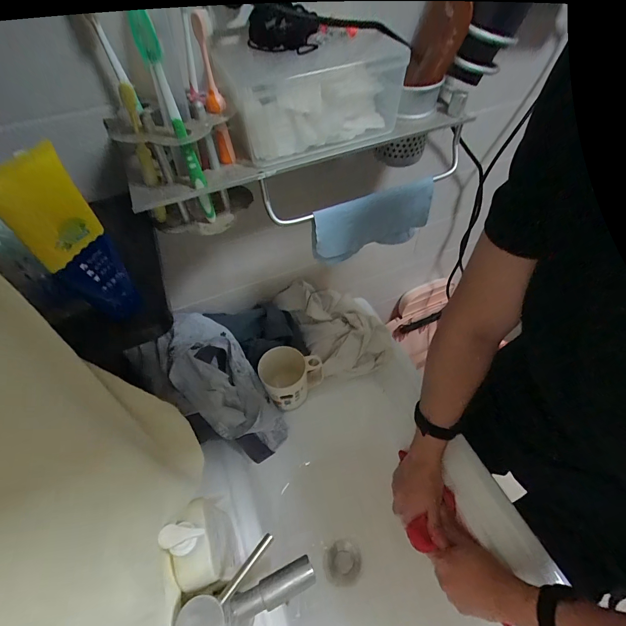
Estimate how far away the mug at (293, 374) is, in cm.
60.1
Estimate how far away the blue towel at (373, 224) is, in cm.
42.7
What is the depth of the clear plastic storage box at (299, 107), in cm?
34.3
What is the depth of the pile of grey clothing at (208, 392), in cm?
53.9
